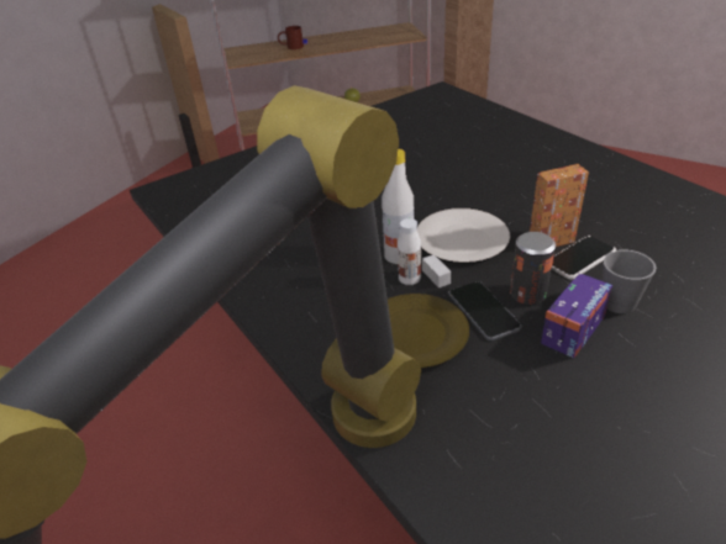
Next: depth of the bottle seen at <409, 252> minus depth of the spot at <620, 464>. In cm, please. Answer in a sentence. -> Along the optical axis, the bottle seen at <409, 252> is offset behind the spot at <620, 464> by 29 centimetres.
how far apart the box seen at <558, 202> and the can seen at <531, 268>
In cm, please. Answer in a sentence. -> From the box seen at <558, 202> to the can seen at <531, 268> it is 20 centimetres.
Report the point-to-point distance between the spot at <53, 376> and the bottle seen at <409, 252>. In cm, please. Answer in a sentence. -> Measured in 3D, the distance from the spot at <53, 376> to the bottle seen at <409, 252> is 74 centimetres.
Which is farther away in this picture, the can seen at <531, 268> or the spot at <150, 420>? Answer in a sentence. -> Of the can seen at <531, 268> and the spot at <150, 420>, the more remote from the camera is the spot at <150, 420>.
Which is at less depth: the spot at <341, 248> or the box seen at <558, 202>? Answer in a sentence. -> Of the spot at <341, 248> and the box seen at <558, 202>, the lower depth value goes to the spot at <341, 248>.
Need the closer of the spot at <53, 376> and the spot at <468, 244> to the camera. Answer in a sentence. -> Looking at the spot at <53, 376> and the spot at <468, 244>, the camera sits closer to the spot at <53, 376>.
